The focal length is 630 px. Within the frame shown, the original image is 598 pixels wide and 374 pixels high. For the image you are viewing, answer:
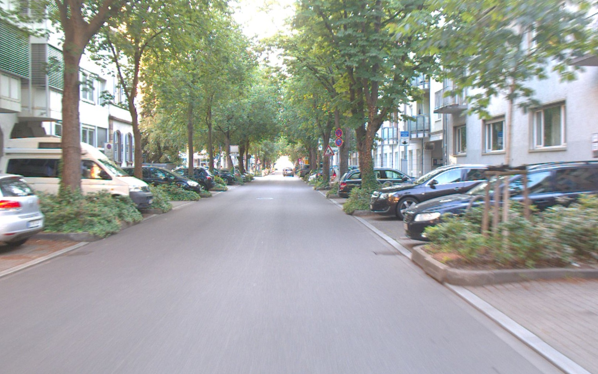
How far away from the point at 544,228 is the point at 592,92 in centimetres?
1143

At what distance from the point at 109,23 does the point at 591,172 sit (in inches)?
447

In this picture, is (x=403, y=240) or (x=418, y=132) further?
(x=418, y=132)

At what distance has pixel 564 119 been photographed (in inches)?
811

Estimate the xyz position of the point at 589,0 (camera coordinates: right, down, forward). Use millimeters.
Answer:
(4421, -2697, 9508)

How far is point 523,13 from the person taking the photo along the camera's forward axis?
824 cm

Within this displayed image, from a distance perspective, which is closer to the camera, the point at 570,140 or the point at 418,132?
the point at 570,140

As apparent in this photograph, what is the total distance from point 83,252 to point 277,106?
179ft

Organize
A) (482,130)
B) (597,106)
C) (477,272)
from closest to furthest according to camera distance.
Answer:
(477,272)
(597,106)
(482,130)

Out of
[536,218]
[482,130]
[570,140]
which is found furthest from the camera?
[482,130]

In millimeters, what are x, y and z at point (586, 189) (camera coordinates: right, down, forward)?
(5274, 40, 11569)

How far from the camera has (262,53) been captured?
32.0 m

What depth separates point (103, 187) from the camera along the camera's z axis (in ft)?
65.0

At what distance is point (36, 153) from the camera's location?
65.3 ft

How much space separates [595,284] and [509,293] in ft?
3.78

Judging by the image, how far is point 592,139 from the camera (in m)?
18.4

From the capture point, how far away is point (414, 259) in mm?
11006

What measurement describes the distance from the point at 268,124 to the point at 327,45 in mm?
44756

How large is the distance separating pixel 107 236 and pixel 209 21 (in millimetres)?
7937

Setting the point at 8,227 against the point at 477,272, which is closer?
the point at 477,272

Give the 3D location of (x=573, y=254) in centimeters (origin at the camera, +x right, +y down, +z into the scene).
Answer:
(372, 86, 857)

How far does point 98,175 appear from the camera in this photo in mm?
19885

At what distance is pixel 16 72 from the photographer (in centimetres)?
2277
